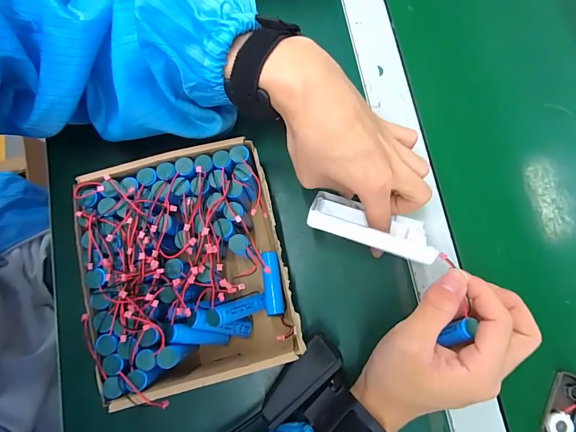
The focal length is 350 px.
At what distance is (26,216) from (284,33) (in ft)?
1.262

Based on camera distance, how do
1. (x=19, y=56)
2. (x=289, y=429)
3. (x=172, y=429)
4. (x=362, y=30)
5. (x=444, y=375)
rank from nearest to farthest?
(x=444, y=375), (x=19, y=56), (x=289, y=429), (x=172, y=429), (x=362, y=30)

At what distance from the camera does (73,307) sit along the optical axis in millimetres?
321

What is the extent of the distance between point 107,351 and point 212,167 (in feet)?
0.476

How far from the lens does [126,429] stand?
11.34 inches

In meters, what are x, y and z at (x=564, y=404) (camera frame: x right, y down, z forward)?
(0.223, 0.151, 0.269)

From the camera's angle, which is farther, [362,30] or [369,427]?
[362,30]

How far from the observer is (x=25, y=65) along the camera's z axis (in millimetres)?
236

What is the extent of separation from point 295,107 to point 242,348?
19.1 cm

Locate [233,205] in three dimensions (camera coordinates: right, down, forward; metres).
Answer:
(-0.040, -0.007, 0.256)

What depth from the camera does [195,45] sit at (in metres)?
0.219

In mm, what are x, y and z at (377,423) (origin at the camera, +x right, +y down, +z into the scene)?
(57, 132, 218)

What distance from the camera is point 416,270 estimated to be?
294 mm

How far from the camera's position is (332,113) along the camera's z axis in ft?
0.700

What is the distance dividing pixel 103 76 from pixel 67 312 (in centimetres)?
20.6

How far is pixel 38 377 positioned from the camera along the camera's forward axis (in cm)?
35.7

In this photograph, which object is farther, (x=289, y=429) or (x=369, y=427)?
(x=289, y=429)

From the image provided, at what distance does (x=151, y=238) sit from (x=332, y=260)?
15.0 cm

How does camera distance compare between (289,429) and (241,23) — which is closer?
(241,23)

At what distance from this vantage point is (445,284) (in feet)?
0.736

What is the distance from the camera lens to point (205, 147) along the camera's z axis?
267 mm

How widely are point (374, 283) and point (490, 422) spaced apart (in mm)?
139

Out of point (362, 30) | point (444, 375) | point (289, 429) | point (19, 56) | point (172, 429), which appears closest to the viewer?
point (444, 375)
